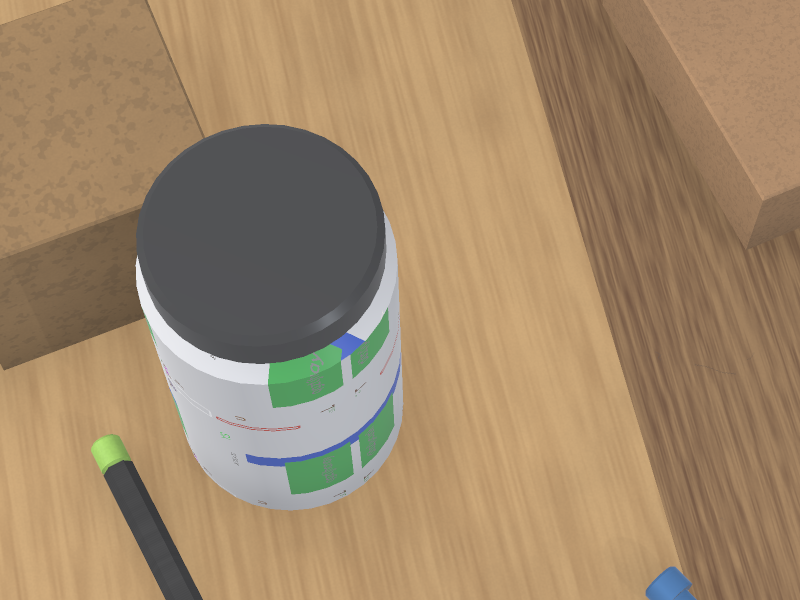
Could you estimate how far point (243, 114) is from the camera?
2.044ft

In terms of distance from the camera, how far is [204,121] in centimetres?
62.2

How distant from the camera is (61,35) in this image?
0.554 m

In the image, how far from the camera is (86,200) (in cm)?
53.0

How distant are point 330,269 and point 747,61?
7.72 inches

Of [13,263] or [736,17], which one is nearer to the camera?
[13,263]

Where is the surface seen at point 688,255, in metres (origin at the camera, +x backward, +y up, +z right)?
(-0.600, 0.014, 0.094)

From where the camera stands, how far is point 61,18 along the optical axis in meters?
0.557

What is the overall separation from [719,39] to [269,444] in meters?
0.205

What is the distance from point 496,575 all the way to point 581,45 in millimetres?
192

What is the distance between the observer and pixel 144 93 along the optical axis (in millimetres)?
545

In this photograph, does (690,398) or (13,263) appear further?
(690,398)

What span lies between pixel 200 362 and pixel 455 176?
0.170m

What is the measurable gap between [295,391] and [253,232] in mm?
43

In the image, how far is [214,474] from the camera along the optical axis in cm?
55.3

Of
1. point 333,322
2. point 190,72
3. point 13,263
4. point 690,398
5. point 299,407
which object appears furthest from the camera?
point 190,72

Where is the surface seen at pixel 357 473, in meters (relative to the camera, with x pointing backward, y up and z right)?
(-0.548, -0.052, -0.013)

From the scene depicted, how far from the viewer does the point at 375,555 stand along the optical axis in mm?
557

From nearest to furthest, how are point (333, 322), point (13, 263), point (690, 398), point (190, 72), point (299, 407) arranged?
point (333, 322) → point (299, 407) → point (13, 263) → point (690, 398) → point (190, 72)

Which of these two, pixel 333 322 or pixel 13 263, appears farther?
pixel 13 263

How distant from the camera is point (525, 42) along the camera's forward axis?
635 millimetres

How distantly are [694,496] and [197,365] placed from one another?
0.177 metres

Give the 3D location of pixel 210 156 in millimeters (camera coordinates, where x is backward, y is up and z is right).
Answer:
(-472, 37, -49)
